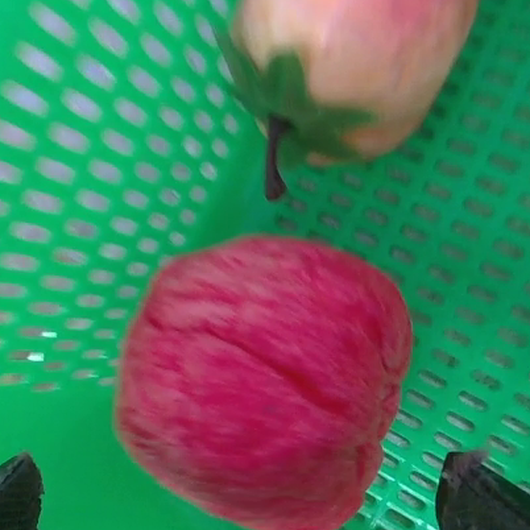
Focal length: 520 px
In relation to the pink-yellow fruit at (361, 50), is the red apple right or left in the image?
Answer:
left
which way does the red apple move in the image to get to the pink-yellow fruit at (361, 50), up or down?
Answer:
up
